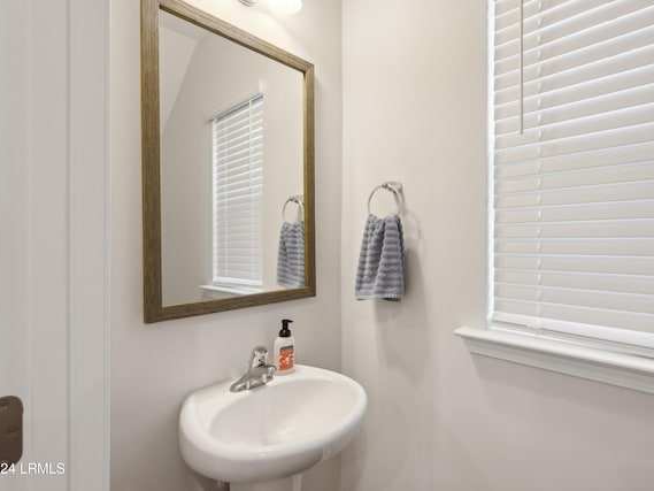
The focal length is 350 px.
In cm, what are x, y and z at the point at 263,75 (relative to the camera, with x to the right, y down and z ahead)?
(-22, -61, 126)

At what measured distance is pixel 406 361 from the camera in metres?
1.29

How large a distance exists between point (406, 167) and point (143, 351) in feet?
3.38

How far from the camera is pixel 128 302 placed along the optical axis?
95 centimetres

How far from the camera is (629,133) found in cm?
85

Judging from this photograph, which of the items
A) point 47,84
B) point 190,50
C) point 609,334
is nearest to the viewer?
point 47,84

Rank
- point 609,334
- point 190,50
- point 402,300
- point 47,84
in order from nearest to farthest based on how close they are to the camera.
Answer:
point 47,84 < point 609,334 < point 190,50 < point 402,300

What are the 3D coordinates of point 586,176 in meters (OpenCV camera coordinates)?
(0.70, -0.19, 0.91)

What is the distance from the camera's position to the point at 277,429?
1.15m

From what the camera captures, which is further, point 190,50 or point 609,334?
point 190,50

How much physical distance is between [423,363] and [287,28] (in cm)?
133

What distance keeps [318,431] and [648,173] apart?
105 centimetres

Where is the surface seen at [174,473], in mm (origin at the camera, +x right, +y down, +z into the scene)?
(-446, 666, 1043)

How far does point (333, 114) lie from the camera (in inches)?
58.4

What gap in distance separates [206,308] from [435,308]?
2.48 ft

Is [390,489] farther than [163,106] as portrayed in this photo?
Yes

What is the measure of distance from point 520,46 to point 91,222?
1.17m

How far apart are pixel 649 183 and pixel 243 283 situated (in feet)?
3.88

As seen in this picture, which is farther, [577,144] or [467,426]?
[467,426]

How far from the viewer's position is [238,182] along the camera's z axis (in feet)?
4.01

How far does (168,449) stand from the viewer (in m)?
1.03

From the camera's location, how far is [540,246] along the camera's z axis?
99 centimetres

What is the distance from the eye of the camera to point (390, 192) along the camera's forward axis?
134 cm
